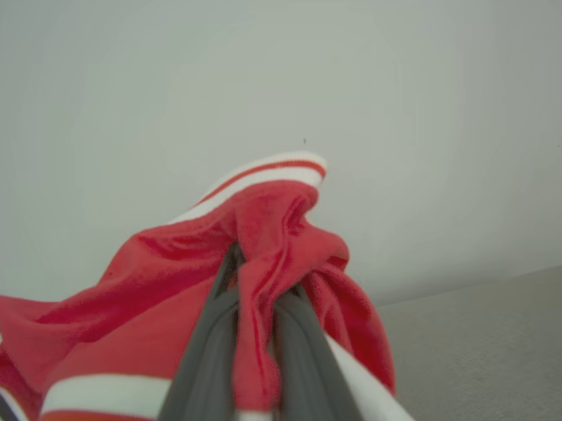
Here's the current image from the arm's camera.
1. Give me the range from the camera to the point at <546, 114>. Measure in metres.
0.622 metres
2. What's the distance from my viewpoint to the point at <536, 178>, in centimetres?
67.8 centimetres
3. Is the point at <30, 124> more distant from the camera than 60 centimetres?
Nope
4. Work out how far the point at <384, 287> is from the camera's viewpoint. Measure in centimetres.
68.3 centimetres
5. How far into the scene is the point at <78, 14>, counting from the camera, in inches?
14.3 inches
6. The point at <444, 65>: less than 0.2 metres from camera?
Nope
